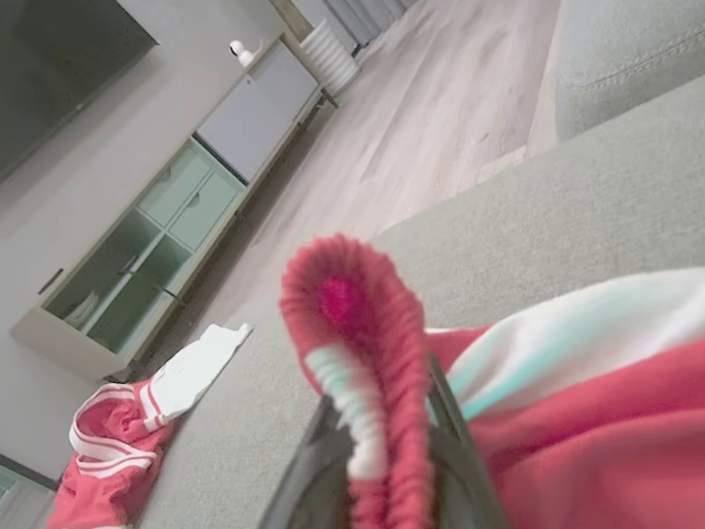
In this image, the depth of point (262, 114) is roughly 2.7 m.
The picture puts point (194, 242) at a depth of 2.2 m.
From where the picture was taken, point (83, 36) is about 2.4 m away.
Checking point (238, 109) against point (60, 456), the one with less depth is point (60, 456).
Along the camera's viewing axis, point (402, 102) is 2.1 m out.
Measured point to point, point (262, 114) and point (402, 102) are 0.8 m apart.
